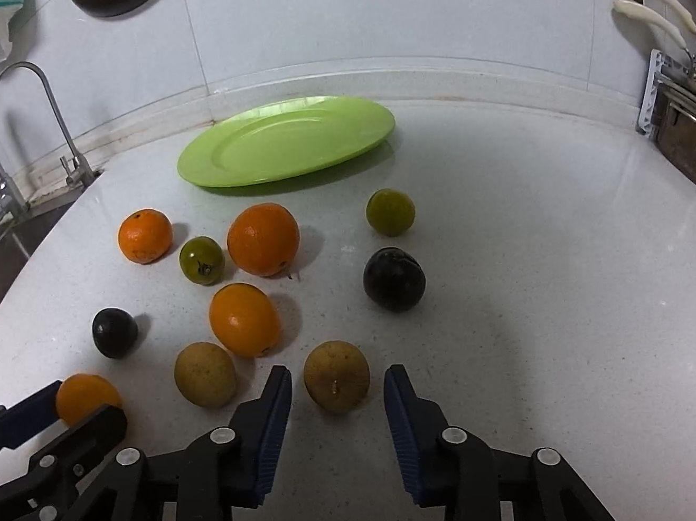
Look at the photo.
### Check this for me: is the small orange fruit at <263, 237> narrower than 2 cm?
No

### To end up at the small orange fruit at <263, 237>, does the green plate at <287, 139> have to move farther from the camera or closer to it?
Closer

### On the screen, to get to the green plate at <287, 139>, which vertical direction does the small orange fruit at <263, 237> need to take?
Up

